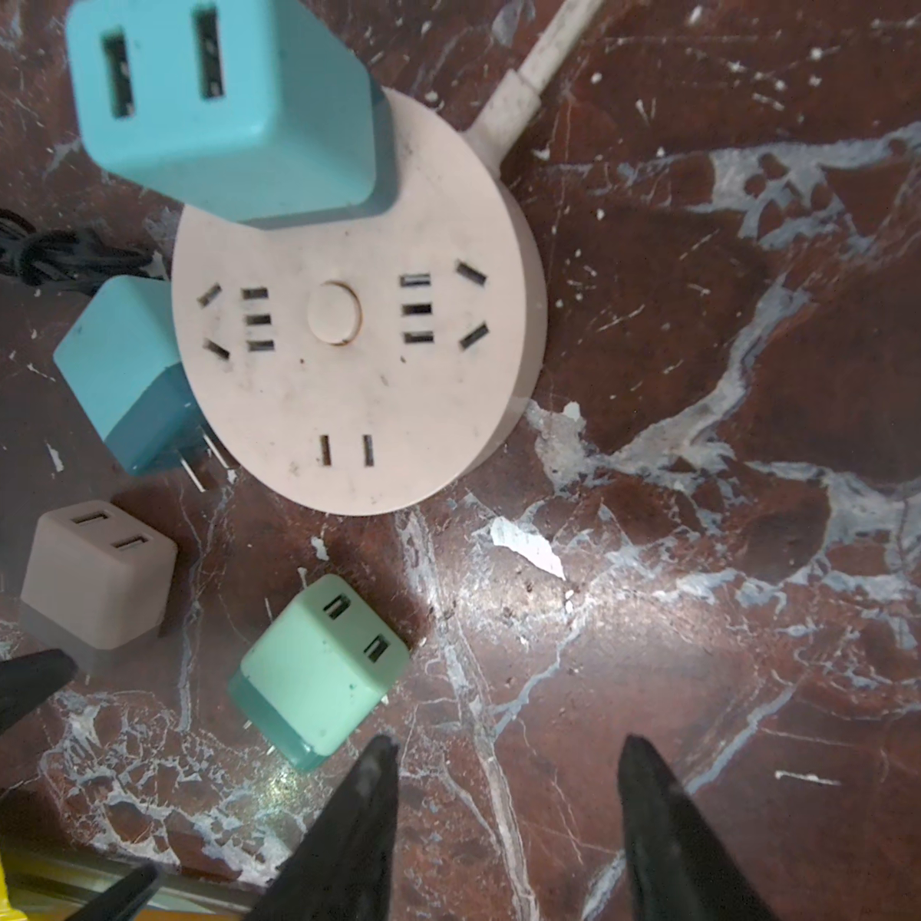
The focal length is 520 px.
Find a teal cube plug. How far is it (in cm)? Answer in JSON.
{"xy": [318, 669], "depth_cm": 16.0}
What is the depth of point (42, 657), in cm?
14.5
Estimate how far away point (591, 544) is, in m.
0.16
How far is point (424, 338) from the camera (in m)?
0.13
